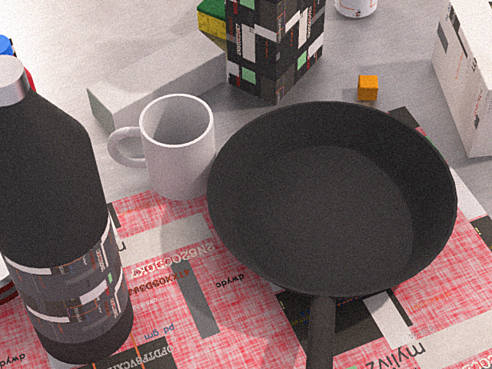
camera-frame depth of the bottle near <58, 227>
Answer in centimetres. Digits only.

56.7

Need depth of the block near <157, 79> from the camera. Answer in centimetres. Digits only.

88.8

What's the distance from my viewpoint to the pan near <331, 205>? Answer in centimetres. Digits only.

82.1

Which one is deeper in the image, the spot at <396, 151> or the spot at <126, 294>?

spot at <396, 151>

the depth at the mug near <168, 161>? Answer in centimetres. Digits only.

78.8

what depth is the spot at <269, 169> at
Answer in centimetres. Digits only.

85.2

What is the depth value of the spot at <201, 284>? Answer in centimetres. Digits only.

77.0

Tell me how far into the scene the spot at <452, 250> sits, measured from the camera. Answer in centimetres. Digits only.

78.8

